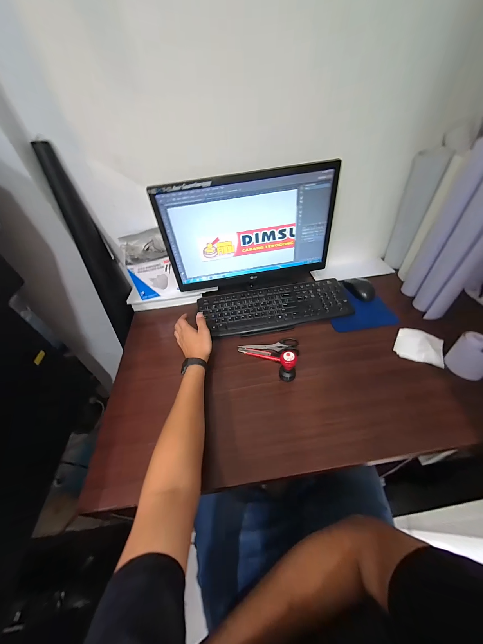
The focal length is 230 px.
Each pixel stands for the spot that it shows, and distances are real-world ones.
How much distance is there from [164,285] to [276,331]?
36.4 cm

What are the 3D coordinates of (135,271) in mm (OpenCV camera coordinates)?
(-297, -142, 638)

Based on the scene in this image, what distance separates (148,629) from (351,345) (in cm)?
56.5

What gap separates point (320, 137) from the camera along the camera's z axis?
69.1 centimetres

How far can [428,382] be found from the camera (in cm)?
47.8

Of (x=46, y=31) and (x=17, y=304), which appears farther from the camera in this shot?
(x=17, y=304)

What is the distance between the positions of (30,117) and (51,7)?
180 mm

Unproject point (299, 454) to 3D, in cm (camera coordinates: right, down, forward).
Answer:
(11.0, 25.0, 43.0)

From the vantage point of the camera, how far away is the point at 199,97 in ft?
2.24

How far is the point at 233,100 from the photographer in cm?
69.3

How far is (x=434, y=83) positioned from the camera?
533 millimetres

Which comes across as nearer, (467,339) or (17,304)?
(467,339)

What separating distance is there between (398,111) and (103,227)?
33.00 inches

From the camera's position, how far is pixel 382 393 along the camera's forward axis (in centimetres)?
47.7

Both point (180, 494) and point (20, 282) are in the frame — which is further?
point (20, 282)

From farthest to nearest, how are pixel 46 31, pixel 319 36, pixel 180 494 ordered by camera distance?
pixel 319 36, pixel 46 31, pixel 180 494

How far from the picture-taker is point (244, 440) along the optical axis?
44.8 centimetres

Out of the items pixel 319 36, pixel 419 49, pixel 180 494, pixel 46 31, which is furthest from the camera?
pixel 319 36

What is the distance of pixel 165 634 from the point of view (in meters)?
0.21

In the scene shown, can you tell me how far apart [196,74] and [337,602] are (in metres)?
1.13

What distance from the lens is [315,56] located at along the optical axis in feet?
2.01

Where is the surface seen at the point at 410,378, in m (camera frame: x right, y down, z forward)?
(0.365, 0.123, 0.491)

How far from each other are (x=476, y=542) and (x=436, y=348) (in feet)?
3.32
